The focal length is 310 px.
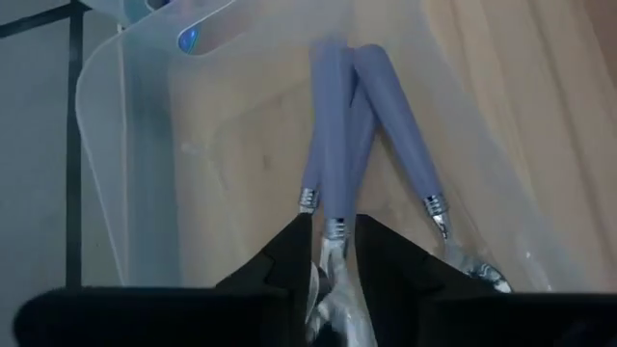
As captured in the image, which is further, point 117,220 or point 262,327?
point 117,220

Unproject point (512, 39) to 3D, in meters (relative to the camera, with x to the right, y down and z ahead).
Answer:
(0.109, -0.074, 0.166)

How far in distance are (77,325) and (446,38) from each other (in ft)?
0.647

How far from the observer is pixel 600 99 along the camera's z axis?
153mm

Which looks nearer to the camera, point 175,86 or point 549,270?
point 549,270

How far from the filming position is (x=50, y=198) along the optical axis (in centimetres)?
108.0

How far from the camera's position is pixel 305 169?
0.539ft

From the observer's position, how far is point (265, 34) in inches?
7.81

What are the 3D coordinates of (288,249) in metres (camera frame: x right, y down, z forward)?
(-0.005, 0.018, 0.076)

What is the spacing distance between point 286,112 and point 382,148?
6.0cm

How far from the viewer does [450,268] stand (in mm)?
67

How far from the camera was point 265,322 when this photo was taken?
0.036 m

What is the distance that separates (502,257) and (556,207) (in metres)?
0.035

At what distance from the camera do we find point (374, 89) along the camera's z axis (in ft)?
0.523

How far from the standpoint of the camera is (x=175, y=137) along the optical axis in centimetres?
19.5

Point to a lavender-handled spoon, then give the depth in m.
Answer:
(333, 126), 0.153 m

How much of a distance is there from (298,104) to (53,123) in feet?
4.326

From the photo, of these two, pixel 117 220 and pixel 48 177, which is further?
pixel 48 177
